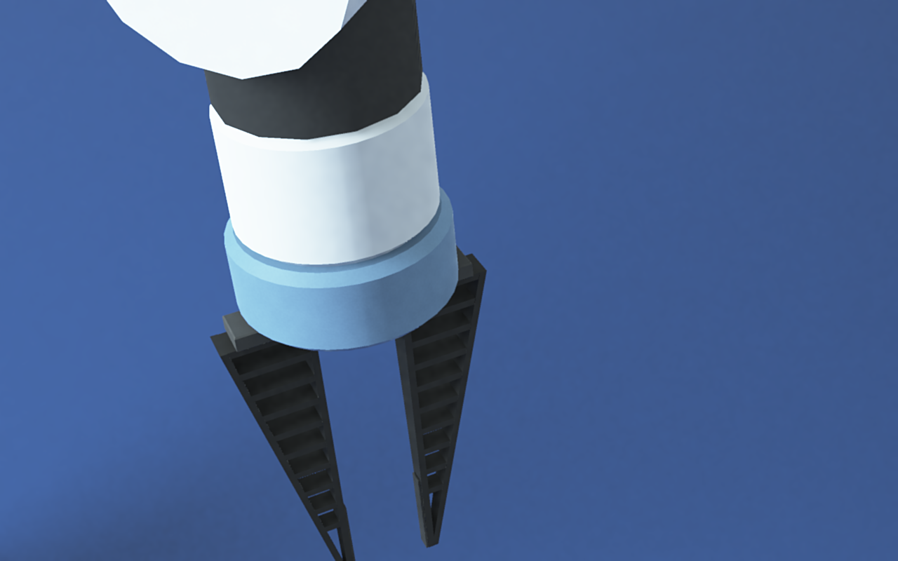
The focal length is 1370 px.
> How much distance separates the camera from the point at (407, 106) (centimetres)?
40.9 centimeters.
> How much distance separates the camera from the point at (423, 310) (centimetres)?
43.8 centimeters.
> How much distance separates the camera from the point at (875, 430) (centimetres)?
102.0 centimeters.
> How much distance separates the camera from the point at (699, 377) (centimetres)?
104.9 centimeters.
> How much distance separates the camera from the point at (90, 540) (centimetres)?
89.3 centimeters.
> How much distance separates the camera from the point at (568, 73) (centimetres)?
136.4 centimeters.
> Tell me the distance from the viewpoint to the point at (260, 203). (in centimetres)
41.3 centimeters.
